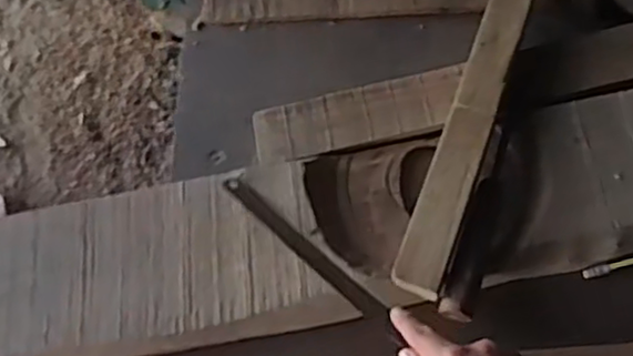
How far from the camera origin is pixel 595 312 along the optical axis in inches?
22.06

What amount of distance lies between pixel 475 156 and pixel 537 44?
14.7cm

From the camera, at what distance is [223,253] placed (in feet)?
2.011

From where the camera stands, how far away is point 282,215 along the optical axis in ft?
2.001

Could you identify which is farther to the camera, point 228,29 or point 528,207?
point 228,29

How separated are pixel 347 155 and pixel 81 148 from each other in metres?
1.133

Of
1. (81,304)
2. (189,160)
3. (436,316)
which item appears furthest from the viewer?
(189,160)

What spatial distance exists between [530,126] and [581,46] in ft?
0.321

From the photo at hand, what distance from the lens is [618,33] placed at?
62.7cm

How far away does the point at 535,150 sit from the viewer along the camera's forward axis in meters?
0.600

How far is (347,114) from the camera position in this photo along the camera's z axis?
0.647m

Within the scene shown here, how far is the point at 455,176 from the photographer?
570 millimetres

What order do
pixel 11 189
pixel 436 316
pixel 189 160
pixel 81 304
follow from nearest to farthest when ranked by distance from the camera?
pixel 436 316 < pixel 81 304 < pixel 189 160 < pixel 11 189

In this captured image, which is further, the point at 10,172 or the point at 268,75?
the point at 10,172

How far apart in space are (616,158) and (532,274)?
124 mm

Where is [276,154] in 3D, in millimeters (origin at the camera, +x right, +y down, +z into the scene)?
(-31, -21, 635)

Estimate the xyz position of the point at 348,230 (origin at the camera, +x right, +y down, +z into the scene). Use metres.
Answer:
(0.029, 0.043, 0.613)

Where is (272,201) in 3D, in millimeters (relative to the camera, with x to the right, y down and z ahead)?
(-34, 18, 616)

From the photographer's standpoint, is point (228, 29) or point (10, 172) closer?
point (228, 29)

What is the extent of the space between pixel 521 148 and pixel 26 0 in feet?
4.945

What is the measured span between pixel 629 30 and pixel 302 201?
33.7 centimetres

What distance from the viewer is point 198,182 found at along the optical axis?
2.077ft

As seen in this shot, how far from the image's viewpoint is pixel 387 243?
60.5 centimetres
